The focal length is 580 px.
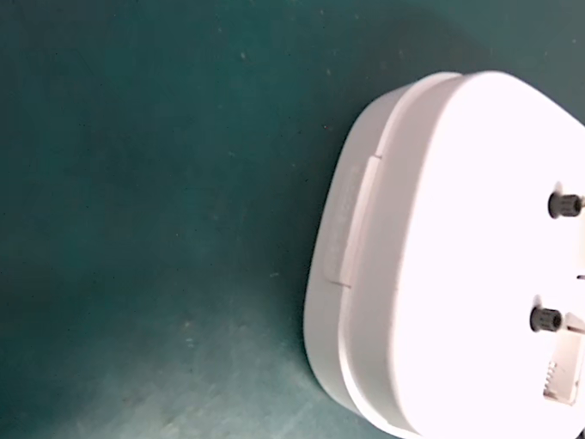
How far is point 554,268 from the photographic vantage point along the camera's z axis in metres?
0.149

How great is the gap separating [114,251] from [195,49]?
4.6 centimetres

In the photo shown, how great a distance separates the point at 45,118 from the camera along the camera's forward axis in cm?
12.6

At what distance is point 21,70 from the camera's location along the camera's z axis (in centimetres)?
12.4

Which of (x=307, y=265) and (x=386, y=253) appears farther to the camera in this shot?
(x=307, y=265)

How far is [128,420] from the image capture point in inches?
5.20

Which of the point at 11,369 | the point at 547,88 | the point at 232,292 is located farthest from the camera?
the point at 547,88

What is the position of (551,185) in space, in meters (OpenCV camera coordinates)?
(0.070, -0.009, 0.148)

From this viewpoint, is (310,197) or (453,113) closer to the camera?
(453,113)

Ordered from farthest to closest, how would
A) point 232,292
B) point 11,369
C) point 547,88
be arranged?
point 547,88 > point 232,292 > point 11,369

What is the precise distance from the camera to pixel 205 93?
0.141m

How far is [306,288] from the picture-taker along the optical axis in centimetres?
15.3

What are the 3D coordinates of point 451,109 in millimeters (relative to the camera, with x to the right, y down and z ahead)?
(37, -24, 132)

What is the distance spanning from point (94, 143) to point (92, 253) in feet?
0.069

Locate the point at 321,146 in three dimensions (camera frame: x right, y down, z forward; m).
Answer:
(0.009, -0.018, 0.156)

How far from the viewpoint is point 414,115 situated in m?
0.137

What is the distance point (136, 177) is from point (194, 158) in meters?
0.014

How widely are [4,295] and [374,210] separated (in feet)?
0.250

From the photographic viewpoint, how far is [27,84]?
0.125m

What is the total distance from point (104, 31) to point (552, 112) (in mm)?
108

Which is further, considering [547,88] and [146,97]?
[547,88]

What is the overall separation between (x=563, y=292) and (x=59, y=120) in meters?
0.129

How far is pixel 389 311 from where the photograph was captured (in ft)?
0.408
